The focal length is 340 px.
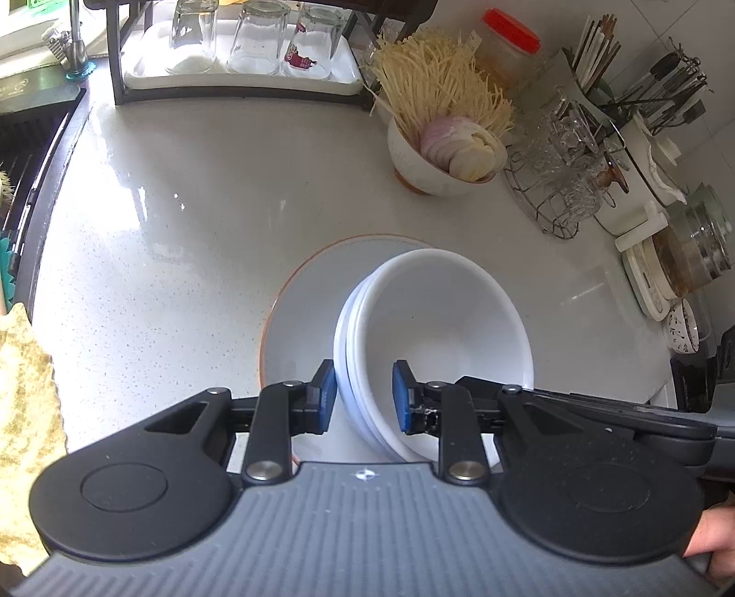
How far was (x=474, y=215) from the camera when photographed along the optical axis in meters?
0.371

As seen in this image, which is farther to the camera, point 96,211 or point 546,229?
point 546,229

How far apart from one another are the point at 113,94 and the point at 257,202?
0.205 metres

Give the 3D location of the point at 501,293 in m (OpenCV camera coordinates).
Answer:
(0.076, 0.002, 0.184)

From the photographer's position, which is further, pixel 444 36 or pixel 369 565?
pixel 444 36

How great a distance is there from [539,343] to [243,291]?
0.301 metres

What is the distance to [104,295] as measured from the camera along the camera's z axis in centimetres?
19.4

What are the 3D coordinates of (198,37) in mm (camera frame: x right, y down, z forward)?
(-191, -286, 277)

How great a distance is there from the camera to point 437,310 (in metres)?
0.197

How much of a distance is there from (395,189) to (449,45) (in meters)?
0.163

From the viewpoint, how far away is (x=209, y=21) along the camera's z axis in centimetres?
26.0

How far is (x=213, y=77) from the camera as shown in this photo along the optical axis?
27.8 cm

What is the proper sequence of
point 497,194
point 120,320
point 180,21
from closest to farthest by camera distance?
1. point 120,320
2. point 180,21
3. point 497,194

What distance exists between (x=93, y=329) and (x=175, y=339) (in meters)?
0.066

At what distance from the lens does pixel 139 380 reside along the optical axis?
0.610ft

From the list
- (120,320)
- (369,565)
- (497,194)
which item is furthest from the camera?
(497,194)

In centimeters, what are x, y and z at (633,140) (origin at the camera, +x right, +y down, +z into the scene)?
(45.0, -25.0, 40.7)

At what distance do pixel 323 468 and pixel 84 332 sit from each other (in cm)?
22.3

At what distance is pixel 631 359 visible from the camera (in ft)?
1.382

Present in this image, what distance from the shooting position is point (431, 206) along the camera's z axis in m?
0.348

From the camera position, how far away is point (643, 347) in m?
0.456

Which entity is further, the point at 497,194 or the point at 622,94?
the point at 622,94

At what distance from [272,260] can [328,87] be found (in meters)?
0.216
